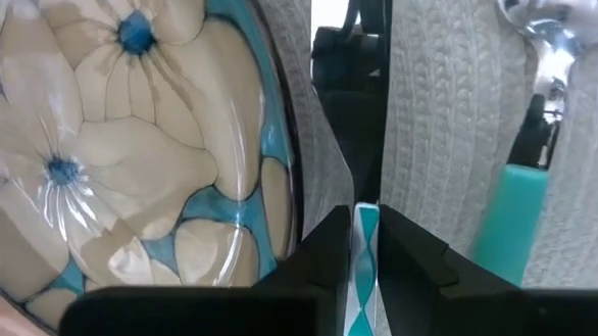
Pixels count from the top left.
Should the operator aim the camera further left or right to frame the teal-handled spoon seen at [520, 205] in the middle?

Right

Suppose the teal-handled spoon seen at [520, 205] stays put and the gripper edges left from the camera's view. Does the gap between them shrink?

No

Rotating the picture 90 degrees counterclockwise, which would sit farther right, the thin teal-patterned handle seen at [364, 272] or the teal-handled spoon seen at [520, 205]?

The thin teal-patterned handle

